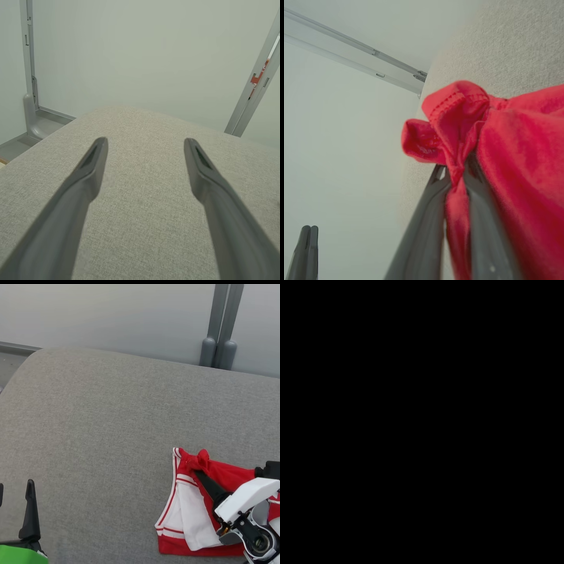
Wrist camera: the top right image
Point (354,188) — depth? Approx. 28.6 inches.
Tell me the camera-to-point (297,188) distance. Approx. 26.0 inches.
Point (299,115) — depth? Approx. 26.9 inches.
